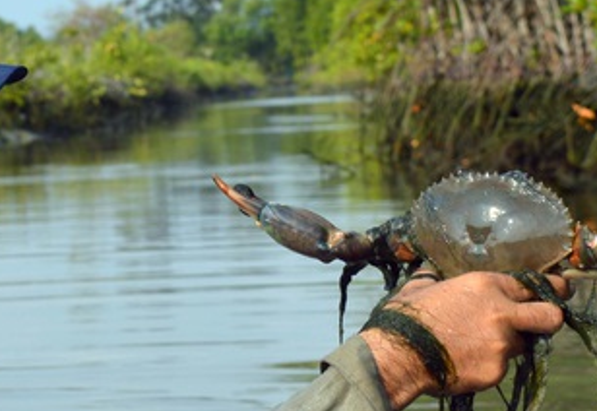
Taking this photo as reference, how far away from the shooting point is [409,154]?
72.6 ft

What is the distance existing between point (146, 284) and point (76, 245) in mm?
2718

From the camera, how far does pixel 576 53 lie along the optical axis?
738 inches

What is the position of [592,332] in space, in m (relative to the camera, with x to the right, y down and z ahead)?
(0.38, 0.16, 2.61)

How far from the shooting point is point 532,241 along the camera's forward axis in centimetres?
244

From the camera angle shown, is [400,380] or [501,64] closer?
[400,380]

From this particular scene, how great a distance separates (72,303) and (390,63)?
515 inches

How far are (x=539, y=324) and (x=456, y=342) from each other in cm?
12

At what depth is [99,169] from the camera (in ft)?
83.7

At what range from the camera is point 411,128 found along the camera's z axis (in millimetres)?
21869

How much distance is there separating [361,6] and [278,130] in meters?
11.8

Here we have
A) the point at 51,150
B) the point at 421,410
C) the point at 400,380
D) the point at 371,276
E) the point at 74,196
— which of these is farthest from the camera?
the point at 51,150

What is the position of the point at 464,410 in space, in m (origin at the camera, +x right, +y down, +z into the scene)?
(0.20, 0.24, 2.39)

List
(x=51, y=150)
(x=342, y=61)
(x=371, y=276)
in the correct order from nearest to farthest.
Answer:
(x=371, y=276) < (x=51, y=150) < (x=342, y=61)

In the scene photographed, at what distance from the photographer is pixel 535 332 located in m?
2.19

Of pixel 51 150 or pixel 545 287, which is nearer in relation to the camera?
pixel 545 287

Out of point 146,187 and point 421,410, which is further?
point 146,187

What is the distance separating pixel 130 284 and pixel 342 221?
10.5 ft

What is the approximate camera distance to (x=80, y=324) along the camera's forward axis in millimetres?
10319

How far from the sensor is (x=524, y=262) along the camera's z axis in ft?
8.01

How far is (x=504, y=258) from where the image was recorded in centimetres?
243

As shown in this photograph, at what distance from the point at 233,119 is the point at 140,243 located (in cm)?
3150

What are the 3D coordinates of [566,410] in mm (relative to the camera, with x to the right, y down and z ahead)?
(1011, 772, 7603)
